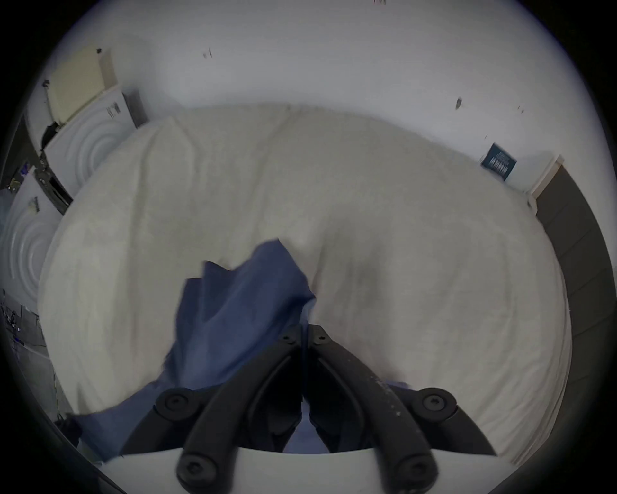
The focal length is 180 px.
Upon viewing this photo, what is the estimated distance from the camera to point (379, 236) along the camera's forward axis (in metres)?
0.245

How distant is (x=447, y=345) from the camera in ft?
0.559

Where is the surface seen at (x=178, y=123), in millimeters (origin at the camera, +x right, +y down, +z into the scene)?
(-486, -466, 461)

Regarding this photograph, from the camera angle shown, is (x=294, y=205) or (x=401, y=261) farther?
(x=294, y=205)

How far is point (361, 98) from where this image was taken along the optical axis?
48.3 centimetres

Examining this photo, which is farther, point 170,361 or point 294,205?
point 294,205

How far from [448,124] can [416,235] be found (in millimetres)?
582

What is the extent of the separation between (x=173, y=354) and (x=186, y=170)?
337 mm

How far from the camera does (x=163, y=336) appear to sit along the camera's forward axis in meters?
0.162

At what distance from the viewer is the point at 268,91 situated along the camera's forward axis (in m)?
0.525

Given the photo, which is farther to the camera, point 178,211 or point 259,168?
point 259,168

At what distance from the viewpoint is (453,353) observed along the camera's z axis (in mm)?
164

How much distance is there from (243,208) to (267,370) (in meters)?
0.237

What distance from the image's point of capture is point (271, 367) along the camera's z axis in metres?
0.065

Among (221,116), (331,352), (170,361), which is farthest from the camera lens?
(221,116)

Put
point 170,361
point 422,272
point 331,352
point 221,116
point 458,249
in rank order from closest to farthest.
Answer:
point 331,352 < point 170,361 < point 422,272 < point 458,249 < point 221,116

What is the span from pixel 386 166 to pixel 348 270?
0.253 metres

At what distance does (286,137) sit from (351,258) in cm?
31.9

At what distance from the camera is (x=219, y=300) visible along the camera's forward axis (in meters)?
0.182

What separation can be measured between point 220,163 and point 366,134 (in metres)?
0.365

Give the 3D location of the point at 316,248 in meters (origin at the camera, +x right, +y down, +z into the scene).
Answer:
(0.010, 0.001, 0.231)

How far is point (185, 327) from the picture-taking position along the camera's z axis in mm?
169

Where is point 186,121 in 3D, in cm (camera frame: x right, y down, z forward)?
(-44.6, -45.8, 45.9)
